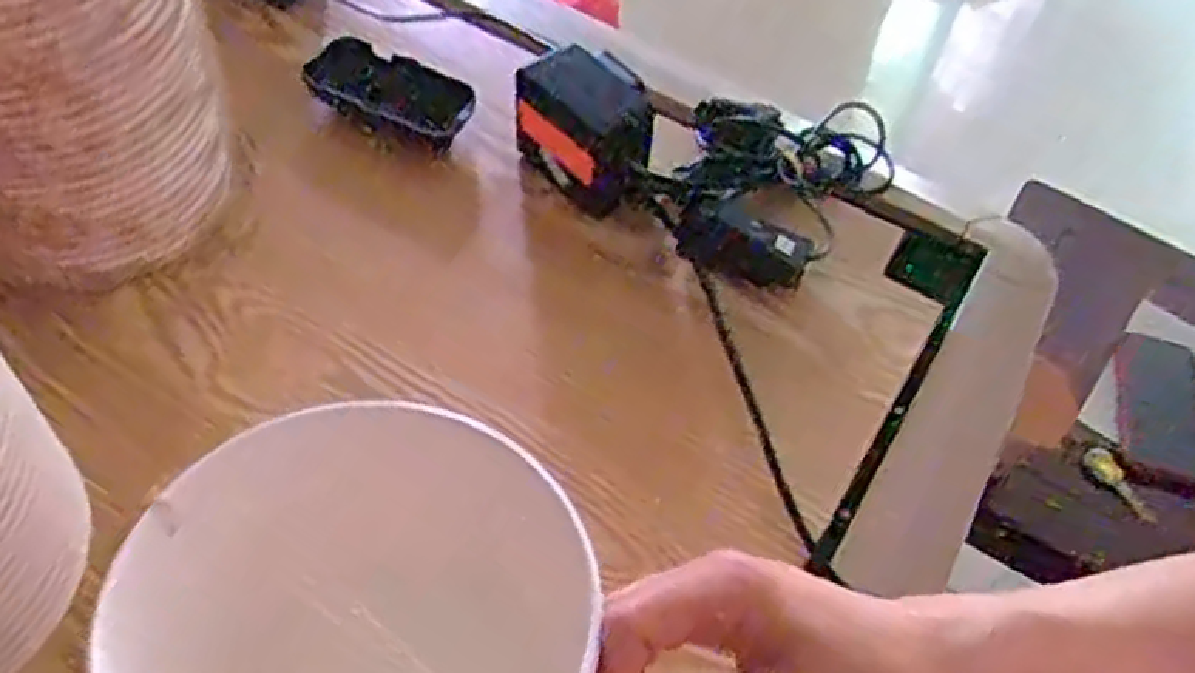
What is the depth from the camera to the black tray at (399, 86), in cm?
67.0
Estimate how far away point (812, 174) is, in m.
0.62
